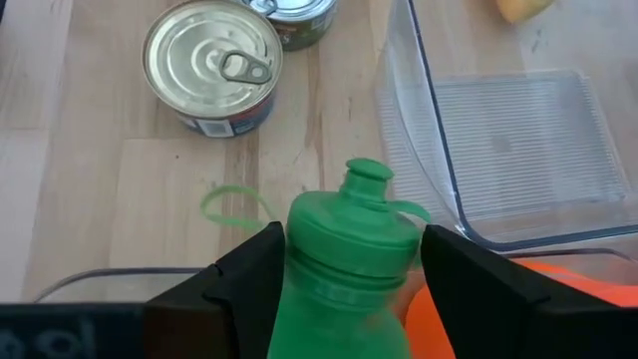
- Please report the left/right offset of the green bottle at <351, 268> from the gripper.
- 0.1 centimetres left
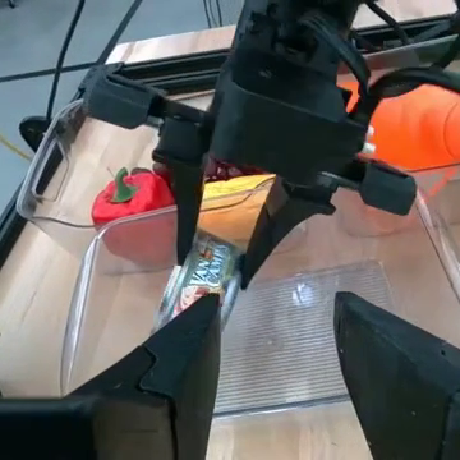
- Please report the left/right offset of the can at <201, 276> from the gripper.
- 3.3 centimetres left
